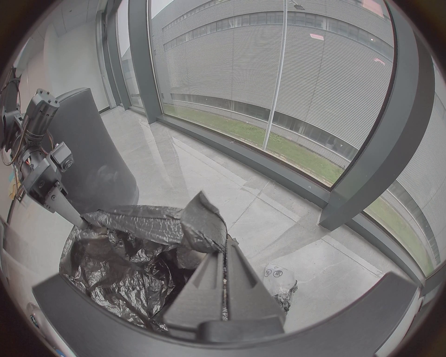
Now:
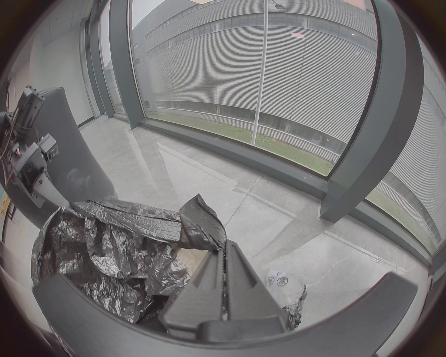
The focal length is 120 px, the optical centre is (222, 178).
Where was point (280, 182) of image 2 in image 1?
[287, 188]
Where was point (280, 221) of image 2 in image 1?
[282, 223]
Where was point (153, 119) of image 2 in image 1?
[171, 116]
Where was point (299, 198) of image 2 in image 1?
[302, 204]
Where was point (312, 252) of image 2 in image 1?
[307, 254]
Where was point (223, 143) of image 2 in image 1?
[237, 147]
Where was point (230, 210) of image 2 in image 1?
[240, 210]
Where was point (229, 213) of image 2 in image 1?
[239, 212]
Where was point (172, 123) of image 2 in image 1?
[189, 122]
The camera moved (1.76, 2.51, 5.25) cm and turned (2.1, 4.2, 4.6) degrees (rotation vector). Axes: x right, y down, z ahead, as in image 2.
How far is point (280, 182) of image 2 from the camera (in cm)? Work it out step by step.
Match in image 1: (287, 188)
Lens distortion: too large to triangulate
Depth ≈ 45.5 cm
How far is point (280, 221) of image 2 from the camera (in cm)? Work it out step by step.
Match in image 1: (282, 223)
Lens distortion: too large to triangulate
Depth ≈ 34.3 cm
